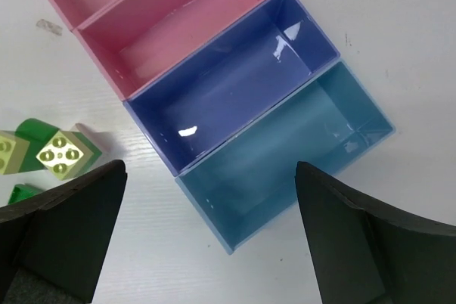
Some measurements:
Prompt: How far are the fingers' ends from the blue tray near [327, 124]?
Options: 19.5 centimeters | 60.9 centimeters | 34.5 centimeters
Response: 19.5 centimeters

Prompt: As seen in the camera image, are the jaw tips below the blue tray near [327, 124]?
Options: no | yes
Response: yes

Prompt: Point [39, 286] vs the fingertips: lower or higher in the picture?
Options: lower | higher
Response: lower

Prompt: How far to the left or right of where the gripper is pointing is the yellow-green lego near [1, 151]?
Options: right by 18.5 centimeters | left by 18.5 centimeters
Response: left by 18.5 centimeters

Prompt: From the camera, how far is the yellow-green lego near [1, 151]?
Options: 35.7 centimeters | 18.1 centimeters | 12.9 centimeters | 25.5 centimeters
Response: 25.5 centimeters

